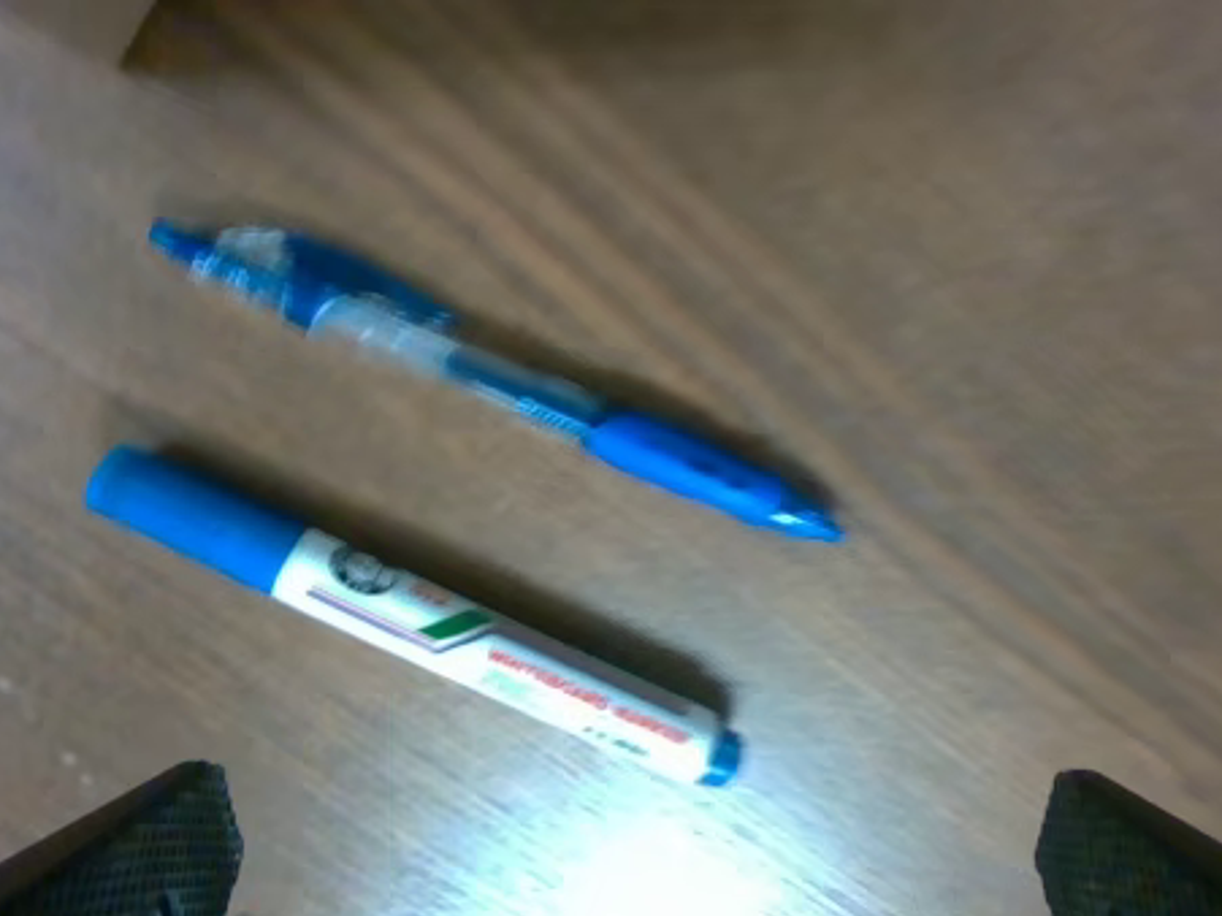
What would you say the width of the marker at (280, 556) is in centimetres? -> 1.6 cm.
Estimate depth: the marker at (280, 556). (Unit: centimetres) -> 16.7 cm.
How far does the pen at (334, 296) lie from the point of view of this shot in centimetres? -> 16.3 cm.
How long is the marker at (280, 556), measured along its longest visible side in centimetres? -> 13.8 cm.
